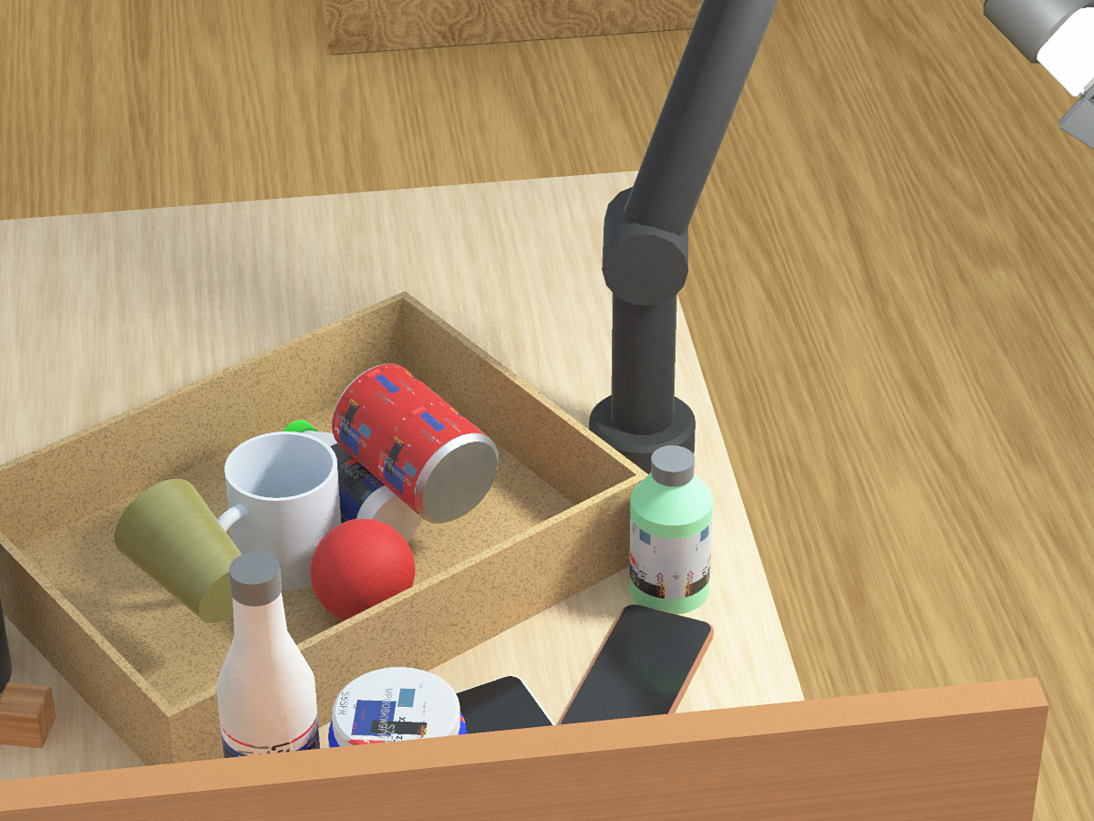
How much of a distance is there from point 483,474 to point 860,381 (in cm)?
132.6

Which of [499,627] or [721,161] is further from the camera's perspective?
[721,161]

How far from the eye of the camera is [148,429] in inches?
77.00

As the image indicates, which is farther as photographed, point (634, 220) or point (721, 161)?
point (721, 161)

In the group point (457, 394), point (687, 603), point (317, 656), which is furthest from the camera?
point (457, 394)

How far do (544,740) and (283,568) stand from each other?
66.8 centimetres

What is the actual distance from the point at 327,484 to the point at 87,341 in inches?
14.87

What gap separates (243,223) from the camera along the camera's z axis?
228.6cm

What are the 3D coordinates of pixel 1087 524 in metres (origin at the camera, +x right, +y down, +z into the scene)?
(0.598, 0.126, 2.912)

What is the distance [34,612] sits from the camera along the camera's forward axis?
181.8 centimetres

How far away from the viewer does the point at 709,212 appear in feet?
11.258

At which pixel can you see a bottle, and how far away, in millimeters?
(263, 670), 1579 millimeters

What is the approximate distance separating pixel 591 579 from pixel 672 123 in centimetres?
33.2

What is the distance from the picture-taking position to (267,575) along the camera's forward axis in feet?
5.087

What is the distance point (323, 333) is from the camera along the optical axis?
6.636 ft

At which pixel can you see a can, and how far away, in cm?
(415, 442), 184.6 cm

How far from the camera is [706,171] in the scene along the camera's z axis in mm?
1852

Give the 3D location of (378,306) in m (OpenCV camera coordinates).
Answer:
(-0.131, -0.081, 2.050)

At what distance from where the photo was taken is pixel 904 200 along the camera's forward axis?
3.451 m
